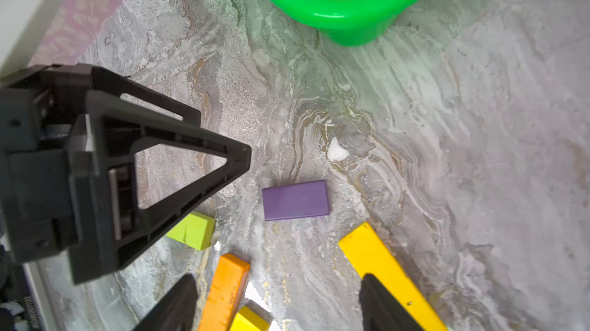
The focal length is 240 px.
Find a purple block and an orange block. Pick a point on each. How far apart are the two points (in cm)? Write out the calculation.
Purple block: pixel (294, 201), depth: about 21.6 cm
Orange block: pixel (229, 279), depth: about 22.6 cm
Offset across the image: about 9.5 cm
Depth offset = 22.6 - 21.6 = 1.0 cm
Total distance = sqrt(offset across the image^2 + depth offset^2) = sqrt(9.5^2 + 1.0^2) = 9.6 cm
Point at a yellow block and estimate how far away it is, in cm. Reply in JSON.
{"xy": [248, 330], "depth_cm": 21.3}
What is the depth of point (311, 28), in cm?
25.0
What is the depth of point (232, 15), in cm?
28.5
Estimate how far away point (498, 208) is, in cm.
17.9
